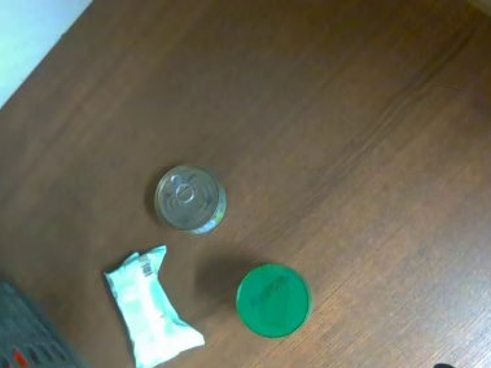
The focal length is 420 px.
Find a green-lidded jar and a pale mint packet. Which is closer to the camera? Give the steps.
Green-lidded jar: at (275, 299), depth ~ 37.3 cm
Pale mint packet: at (162, 336), depth ~ 45.1 cm
Compare the depths: 37.3 < 45.1
Closer to the camera: green-lidded jar
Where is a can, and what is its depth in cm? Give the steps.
Position in the image: (191, 200)
Edge pixels: (157, 188), (225, 211)
Apparent span = sqrt((225 - 157)**2 + (211 - 188)**2) = 72 px
Physical span ~ 8.1 cm
Depth = focal length * physical span / apparent span = 420 * 8.1 / 72 = 47.2 cm
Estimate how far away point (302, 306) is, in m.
0.366
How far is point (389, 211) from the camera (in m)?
0.437
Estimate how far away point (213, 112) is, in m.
0.505
